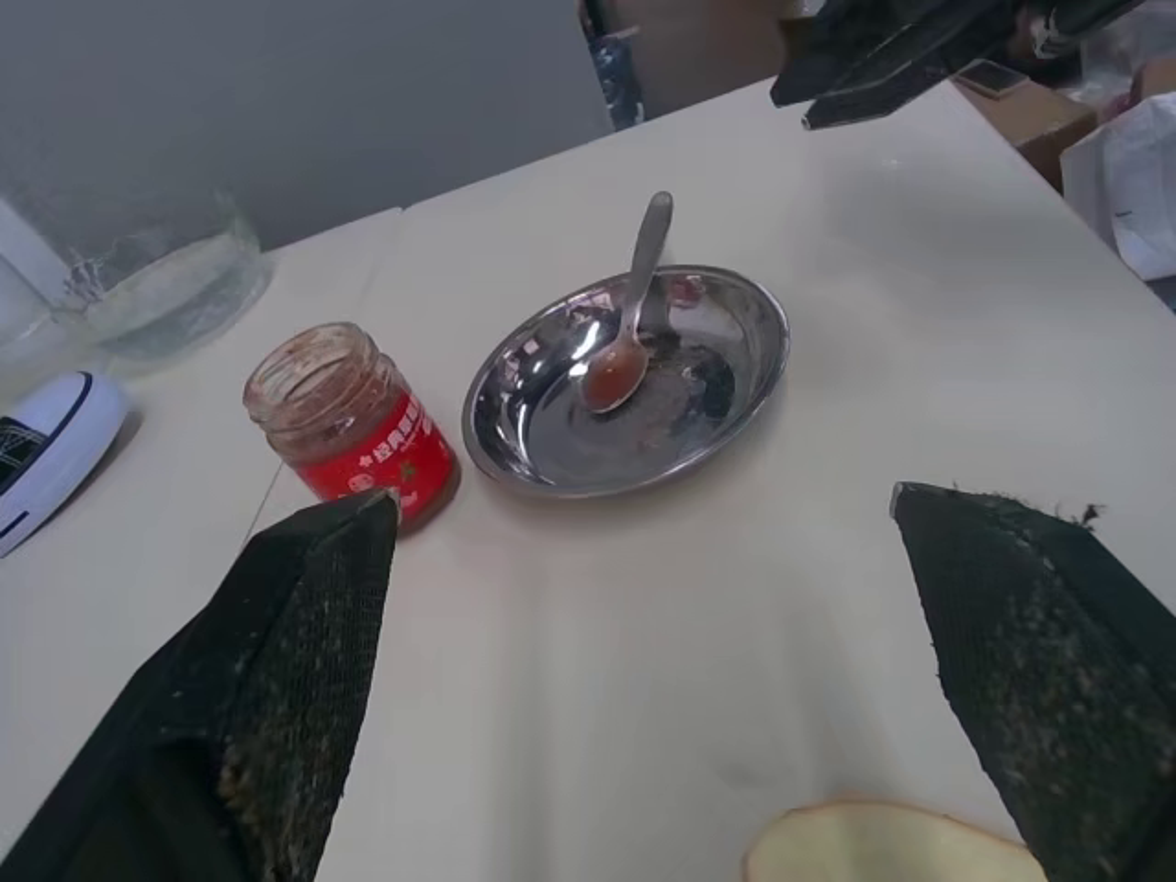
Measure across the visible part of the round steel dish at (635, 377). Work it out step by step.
Real span: about 13.9 cm
Edge pixels: (469, 453), (782, 312)
Apparent span = sqrt((782 - 469)^2 + (453 - 312)^2) = 343 px
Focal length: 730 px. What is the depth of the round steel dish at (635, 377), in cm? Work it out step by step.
Depth = focal length * real span / apparent span = 730 * 13.9 / 343 = 29.6 cm
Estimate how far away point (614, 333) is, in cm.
33.9
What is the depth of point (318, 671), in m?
0.072
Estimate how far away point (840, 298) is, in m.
0.320
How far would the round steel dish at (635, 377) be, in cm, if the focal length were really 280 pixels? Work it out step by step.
Depth = focal length * real span / apparent span = 280 * 13.9 / 343 = 11.3 cm
